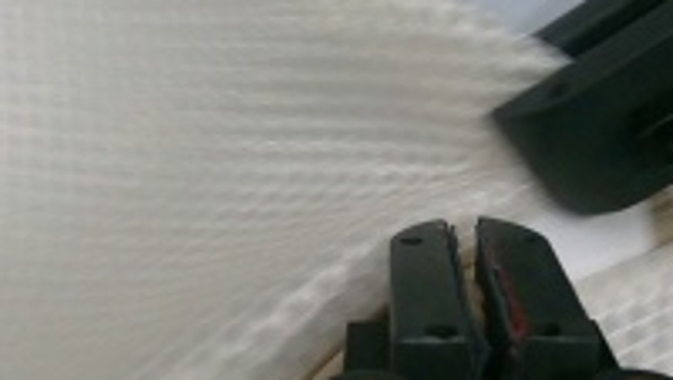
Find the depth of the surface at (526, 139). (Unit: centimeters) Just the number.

8.8

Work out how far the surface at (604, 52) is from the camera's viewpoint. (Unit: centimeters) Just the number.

9.0

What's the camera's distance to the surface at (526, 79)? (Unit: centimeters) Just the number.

11.3

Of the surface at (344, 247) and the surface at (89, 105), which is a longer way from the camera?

surface at (89, 105)

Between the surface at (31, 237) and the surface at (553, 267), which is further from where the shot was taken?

surface at (31, 237)

